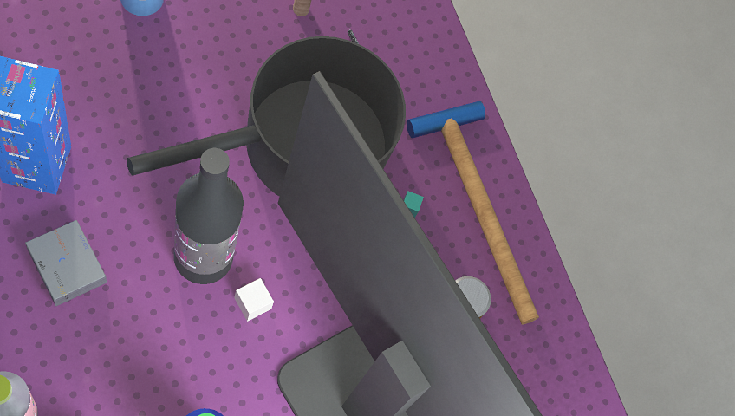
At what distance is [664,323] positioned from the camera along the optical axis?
2.27 meters

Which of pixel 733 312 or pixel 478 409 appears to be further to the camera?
pixel 733 312

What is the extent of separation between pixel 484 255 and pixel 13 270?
61.1cm

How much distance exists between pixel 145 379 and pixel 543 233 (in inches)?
22.38

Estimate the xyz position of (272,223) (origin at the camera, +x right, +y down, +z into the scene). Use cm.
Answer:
(-12.5, 2.0, 146.1)

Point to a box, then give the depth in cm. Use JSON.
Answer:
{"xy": [32, 126], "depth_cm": 124.2}

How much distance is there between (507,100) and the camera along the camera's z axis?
2402 millimetres

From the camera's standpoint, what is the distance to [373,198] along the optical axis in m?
1.03

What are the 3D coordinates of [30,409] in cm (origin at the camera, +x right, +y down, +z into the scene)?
(-38.0, 22.7, 124.9)

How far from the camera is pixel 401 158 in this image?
5.020ft

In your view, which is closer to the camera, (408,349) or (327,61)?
(408,349)

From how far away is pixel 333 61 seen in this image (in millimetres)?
1499

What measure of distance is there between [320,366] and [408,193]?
0.866 feet

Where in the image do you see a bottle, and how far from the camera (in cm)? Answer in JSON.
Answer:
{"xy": [207, 220], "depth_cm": 122.9}

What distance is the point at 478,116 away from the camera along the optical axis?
1.55 metres

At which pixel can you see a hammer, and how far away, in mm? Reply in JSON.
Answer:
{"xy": [478, 196], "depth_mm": 1502}

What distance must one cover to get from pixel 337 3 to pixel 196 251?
1.597ft

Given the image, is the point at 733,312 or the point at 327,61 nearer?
the point at 327,61

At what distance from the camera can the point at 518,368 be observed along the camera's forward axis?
4.745 ft

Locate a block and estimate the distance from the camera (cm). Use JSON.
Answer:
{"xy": [253, 299], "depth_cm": 138.2}

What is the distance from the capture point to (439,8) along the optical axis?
1.63 meters
